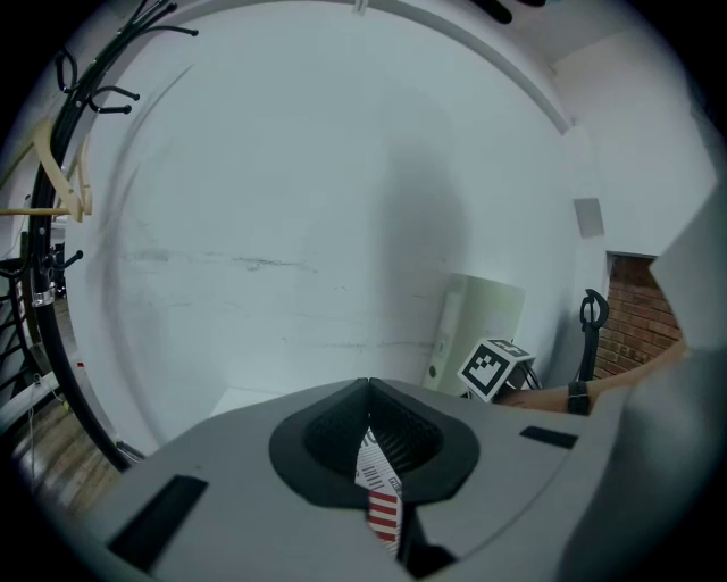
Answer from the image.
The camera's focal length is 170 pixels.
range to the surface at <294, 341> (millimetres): 327
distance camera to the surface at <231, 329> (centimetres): 29.7
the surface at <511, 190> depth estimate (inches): 14.7
